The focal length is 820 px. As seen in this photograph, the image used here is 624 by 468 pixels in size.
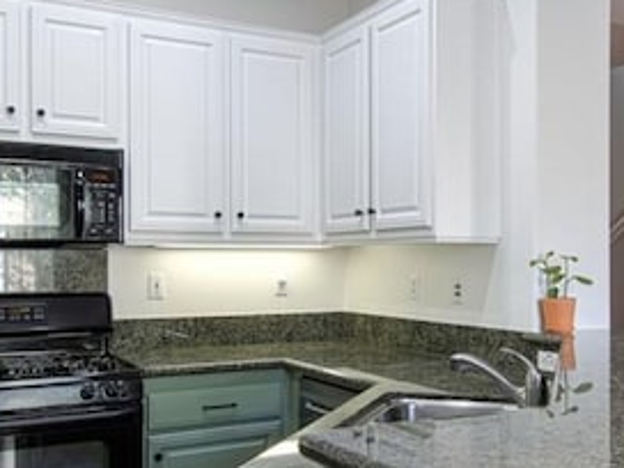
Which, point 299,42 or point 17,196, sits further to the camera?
point 299,42

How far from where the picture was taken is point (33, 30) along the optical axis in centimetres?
322

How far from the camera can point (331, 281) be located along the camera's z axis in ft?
13.8

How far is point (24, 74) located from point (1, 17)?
0.73 ft

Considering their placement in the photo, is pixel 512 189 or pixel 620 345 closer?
pixel 620 345

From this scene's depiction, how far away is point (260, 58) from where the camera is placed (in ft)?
12.2

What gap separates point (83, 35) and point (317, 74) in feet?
3.48

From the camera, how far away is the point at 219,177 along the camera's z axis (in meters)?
3.60

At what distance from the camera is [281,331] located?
13.2 feet

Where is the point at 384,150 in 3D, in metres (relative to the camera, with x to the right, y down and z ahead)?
(0.29, -0.33, 3.36)

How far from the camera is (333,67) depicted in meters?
3.73

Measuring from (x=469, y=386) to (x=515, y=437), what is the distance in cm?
161

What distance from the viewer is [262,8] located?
13.3 ft

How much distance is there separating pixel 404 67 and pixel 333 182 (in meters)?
0.67

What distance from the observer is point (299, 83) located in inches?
149

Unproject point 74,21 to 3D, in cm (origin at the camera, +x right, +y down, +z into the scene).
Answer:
(-94, -83, 330)

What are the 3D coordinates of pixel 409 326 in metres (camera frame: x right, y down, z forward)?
(0.44, 0.43, 3.70)

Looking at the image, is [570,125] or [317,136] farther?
[317,136]

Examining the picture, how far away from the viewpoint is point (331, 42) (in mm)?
3751

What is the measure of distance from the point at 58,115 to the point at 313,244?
1249 mm

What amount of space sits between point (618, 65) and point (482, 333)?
11.3ft

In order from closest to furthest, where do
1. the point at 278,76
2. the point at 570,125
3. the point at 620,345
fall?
1. the point at 620,345
2. the point at 570,125
3. the point at 278,76

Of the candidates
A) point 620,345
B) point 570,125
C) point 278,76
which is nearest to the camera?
point 620,345
